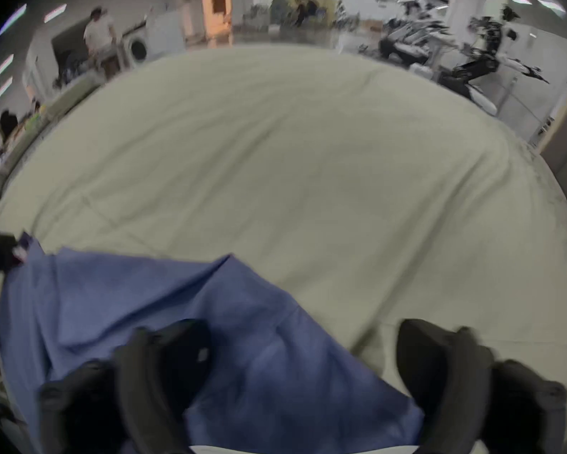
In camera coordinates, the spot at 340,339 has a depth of 4 inches.
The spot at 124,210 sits 5 inches from the camera.
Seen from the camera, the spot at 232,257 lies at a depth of 5 inches.
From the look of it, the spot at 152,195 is 6 inches from the camera.
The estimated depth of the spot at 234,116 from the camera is 8 inches.
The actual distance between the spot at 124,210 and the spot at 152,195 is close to 1 inch.
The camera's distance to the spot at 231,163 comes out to 6 inches.
